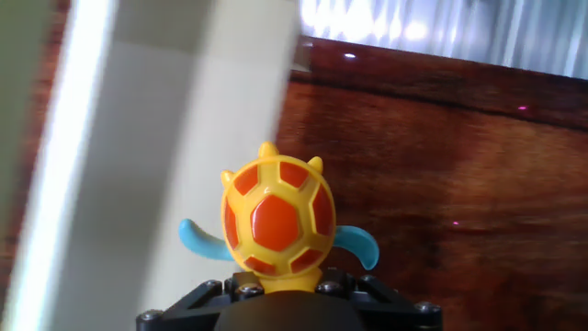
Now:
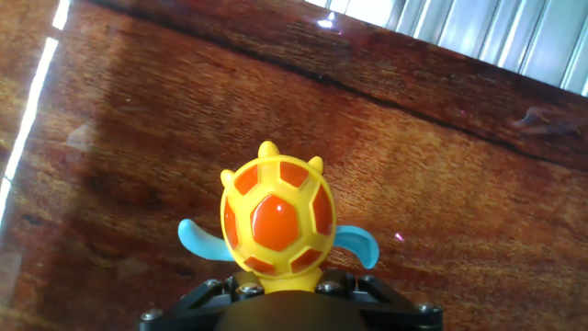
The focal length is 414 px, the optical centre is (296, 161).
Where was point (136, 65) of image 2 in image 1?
[319, 115]
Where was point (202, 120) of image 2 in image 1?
[369, 144]
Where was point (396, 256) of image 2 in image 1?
[518, 215]
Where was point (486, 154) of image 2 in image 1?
[569, 136]
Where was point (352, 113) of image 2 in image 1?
[471, 123]
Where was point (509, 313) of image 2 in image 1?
out of view
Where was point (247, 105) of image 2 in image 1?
[396, 129]
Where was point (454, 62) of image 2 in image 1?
[536, 78]
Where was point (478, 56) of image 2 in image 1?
[552, 72]
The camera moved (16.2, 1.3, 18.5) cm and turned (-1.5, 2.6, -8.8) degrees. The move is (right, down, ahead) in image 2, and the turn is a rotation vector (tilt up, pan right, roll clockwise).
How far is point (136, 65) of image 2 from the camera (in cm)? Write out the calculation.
Same point in image 1: (319, 115)
Lens distortion: small
Without the rotation = (319, 115) rotated by (1.5, -2.6, 8.8) degrees = (308, 107)
Parallax in x = 308 - 136 = 172 px
Pixels from centre = 308 - 296 = 12 px
Depth = (focal length * move right - pixels from centre * move ahead) / parallax = (414 * 16.2 - 12 * 18.5) / 172 = (6706.8 - 222) / 172 = 6484.8 / 172 = 37.7 cm
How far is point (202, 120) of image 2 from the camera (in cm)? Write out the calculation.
Same point in image 1: (369, 144)
Lens distortion: small
Without the rotation = (369, 144) rotated by (1.5, -2.6, 8.8) degrees = (352, 143)
Parallax in x = 352 - 202 = 150 px
Pixels from centre = 352 - 296 = 56 px
Depth = (focal length * move right - pixels from centre * move ahead) / parallax = (414 * 16.2 - 56 * 18.5) / 150 = (6706.8 - 1036) / 150 = 5670.8 / 150 = 37.8 cm
